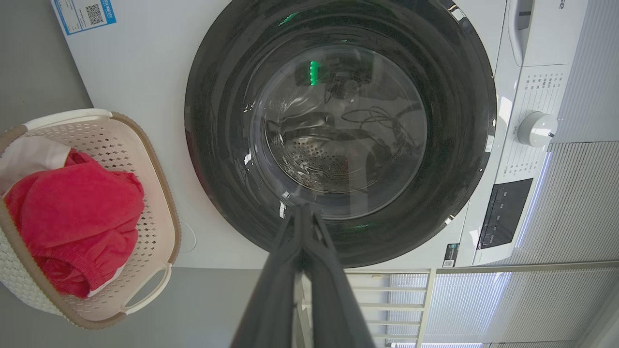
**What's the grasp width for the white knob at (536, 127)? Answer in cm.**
4.8 centimetres

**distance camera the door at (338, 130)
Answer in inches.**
15.6 inches

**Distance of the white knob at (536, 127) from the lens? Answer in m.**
0.316 metres

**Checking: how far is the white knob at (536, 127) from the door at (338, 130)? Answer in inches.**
11.1 inches

